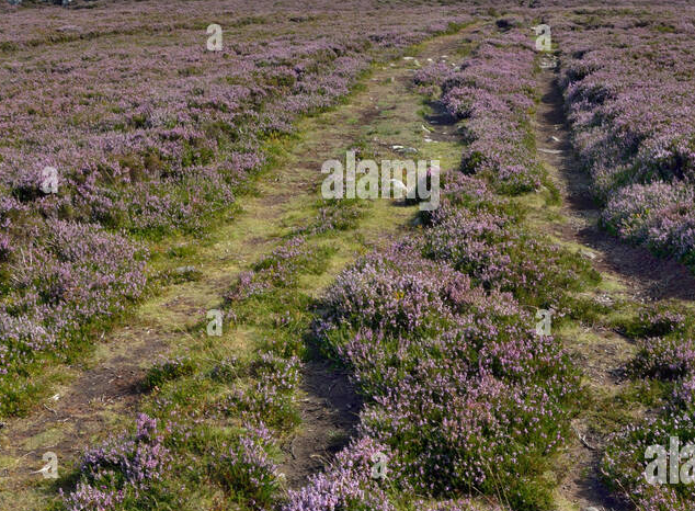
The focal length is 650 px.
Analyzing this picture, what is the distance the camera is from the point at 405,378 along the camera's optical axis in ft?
24.4

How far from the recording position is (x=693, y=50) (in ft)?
93.4

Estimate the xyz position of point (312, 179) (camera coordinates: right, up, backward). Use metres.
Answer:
(-0.83, 1.92, -16.13)

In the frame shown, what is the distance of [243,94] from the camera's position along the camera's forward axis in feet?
71.1

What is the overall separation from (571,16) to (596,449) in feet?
138

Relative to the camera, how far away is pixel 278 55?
1154 inches

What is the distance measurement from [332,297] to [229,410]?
8.42ft

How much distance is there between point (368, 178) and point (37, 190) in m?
7.02

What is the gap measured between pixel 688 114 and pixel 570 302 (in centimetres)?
1135

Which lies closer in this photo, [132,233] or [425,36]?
[132,233]

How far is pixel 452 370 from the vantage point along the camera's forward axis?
7.51 metres

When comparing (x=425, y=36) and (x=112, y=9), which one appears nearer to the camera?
(x=425, y=36)

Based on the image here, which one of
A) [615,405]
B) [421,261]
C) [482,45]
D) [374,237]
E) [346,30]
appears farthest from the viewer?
[346,30]

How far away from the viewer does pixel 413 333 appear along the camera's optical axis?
839 cm

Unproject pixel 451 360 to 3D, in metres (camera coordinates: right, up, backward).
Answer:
(1.26, -1.25, -7.75)

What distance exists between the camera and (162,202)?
13484mm

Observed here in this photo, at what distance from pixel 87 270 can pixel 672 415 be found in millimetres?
8487

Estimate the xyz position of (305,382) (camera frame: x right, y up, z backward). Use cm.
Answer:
(-50, -155, -808)

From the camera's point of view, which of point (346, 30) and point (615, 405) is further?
point (346, 30)

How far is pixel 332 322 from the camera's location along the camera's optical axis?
29.6 feet

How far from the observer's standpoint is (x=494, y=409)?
6.78 metres

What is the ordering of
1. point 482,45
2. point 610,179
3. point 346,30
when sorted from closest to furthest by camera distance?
point 610,179 → point 482,45 → point 346,30

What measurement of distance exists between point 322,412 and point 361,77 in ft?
72.7
